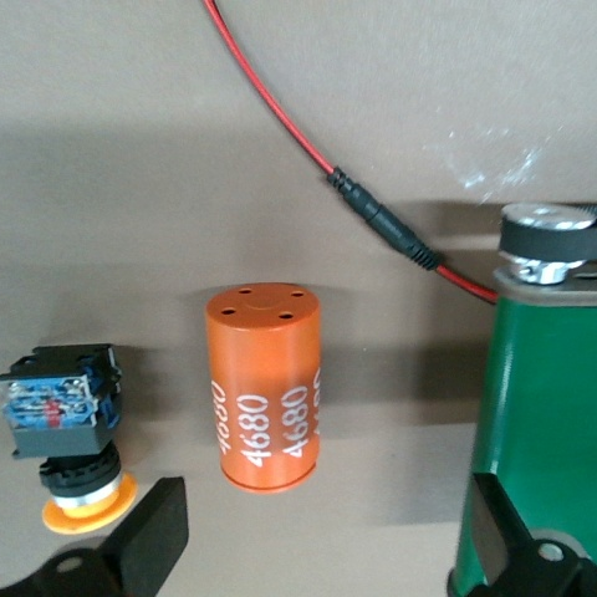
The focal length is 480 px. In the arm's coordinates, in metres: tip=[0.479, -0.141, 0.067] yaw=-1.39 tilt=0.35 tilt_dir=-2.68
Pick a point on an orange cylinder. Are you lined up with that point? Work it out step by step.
Orange cylinder: at (263, 326)
Spot straight below the gripper: (324, 366)
Offset right in the image: about -0.021 m
Offset up in the image: about 0.045 m
Image right, in the arm's axes = (cos(yaw), sin(yaw)) = (cos(-1.39), sin(-1.39)) = (0.180, -0.984)
Image up, in the arm's axes = (-sin(yaw), cos(yaw)) = (0.984, 0.180)
Move = offset right * image right + offset up * image up = -0.021 * (0.180, -0.984) + 0.045 * (0.984, 0.180) = (0.041, 0.029) m
Target = tip + move = (0.479, -0.141) + (0.041, 0.029) = (0.520, -0.112) m
Length of the move = sqrt(0.041^2 + 0.029^2) = 0.050 m
Lined up (within 0.02 m)? 0.050 >= 0.02, so no
